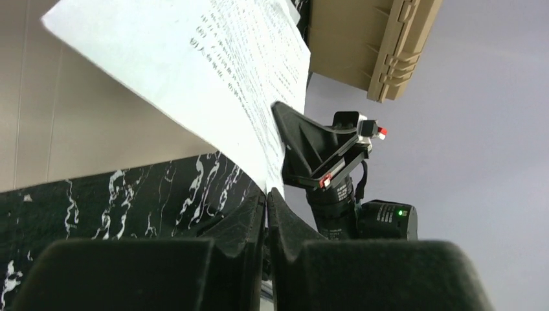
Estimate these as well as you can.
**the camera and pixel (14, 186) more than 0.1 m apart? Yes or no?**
yes

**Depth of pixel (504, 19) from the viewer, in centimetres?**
60.2 cm or so.

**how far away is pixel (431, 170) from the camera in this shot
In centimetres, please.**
Roughly 67.7 cm from the viewpoint.

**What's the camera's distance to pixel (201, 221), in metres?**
Somewhere near 0.464 m.

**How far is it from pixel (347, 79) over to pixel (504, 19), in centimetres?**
Around 37.6 cm.

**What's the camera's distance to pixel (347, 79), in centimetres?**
Close to 58.2 cm.

